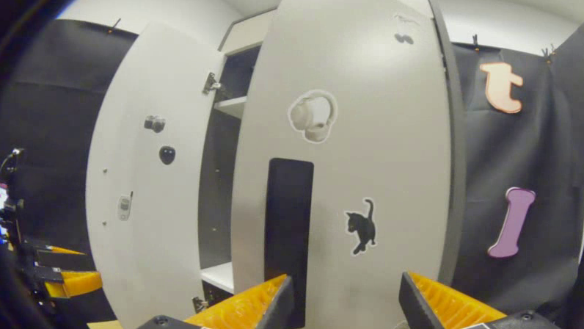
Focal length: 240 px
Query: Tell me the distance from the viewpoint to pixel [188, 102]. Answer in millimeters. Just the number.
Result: 464
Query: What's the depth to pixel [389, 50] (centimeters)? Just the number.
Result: 25.4
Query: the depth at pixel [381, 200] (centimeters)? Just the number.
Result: 22.8
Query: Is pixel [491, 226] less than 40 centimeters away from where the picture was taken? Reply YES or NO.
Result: NO
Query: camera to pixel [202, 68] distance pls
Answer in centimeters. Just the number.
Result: 48.1
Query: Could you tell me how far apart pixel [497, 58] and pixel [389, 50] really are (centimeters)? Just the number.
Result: 90.8
